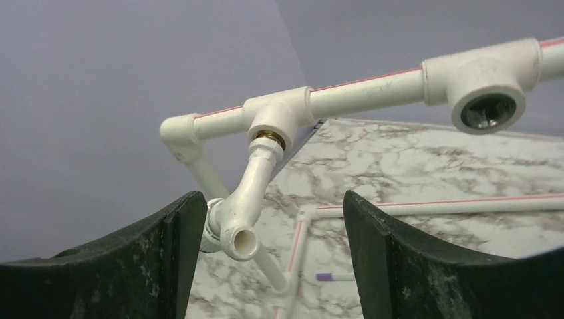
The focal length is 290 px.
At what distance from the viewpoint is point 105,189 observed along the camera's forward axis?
0.564 m

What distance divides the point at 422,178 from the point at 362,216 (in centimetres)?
58.1

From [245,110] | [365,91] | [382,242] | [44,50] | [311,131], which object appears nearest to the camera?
[382,242]

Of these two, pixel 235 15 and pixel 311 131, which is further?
pixel 311 131

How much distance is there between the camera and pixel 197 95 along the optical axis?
0.669 m

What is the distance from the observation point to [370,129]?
32.43 inches

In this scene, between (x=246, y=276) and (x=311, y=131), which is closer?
(x=246, y=276)

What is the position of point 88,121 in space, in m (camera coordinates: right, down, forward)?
(-0.358, -0.072, 0.524)

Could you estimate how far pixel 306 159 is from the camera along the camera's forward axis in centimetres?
83.1

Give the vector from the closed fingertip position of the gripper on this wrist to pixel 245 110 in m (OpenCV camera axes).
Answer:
(-0.029, -0.063, 0.105)

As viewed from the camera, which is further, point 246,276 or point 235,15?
point 235,15

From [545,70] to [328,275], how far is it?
0.453m

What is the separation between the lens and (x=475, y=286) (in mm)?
49

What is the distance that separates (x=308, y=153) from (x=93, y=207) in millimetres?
540

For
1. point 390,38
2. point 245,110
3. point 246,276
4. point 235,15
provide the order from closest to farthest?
point 245,110, point 246,276, point 390,38, point 235,15

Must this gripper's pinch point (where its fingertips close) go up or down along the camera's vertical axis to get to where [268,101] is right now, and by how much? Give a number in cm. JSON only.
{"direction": "up", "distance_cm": 6.9}

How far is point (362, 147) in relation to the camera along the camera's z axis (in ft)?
2.553

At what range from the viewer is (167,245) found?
10.2 cm

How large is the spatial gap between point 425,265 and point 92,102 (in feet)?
2.008

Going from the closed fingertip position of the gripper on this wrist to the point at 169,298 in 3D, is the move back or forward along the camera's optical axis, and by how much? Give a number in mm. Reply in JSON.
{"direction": "back", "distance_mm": 46}

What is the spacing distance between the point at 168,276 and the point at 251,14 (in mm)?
759

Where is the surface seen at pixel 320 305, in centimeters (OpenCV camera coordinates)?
(6.3, 25.0, 49.8)

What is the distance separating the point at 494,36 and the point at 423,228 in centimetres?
38.4

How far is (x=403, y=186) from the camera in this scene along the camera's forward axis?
62.9 centimetres

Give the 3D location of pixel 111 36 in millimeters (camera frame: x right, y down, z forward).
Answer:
(-318, -229, 526)

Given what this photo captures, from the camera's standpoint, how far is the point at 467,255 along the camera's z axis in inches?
2.67

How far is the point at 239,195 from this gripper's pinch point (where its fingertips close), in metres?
0.045
